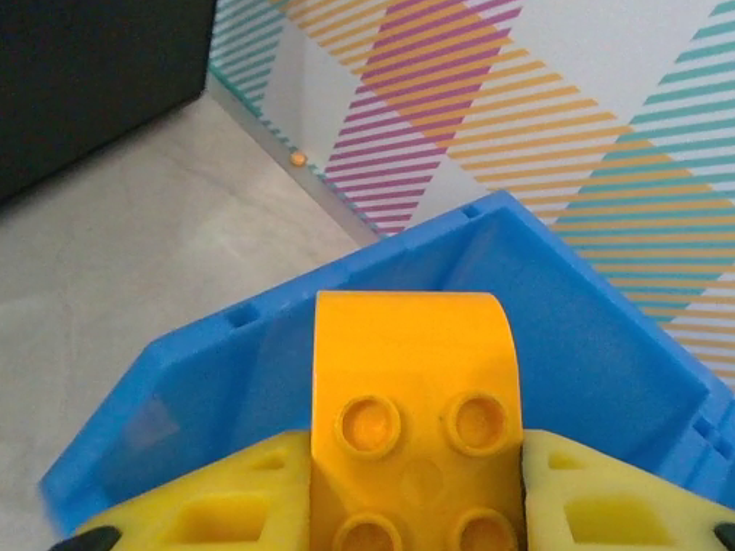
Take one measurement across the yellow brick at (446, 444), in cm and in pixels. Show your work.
Physical size ~ 3.0 cm
Endpoints: (311, 444), (520, 444)
Size in the image = 520 - 311 = 209 px
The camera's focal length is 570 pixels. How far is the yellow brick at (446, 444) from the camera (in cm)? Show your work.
Depth = focal length * physical size / size in the image = 570 * 3.0 / 209 = 8.2 cm
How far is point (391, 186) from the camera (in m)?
0.427
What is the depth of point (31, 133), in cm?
29.3
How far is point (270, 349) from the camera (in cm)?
21.9
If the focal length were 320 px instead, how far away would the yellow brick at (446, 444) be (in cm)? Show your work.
Depth = focal length * physical size / size in the image = 320 * 3.0 / 209 = 4.6 cm
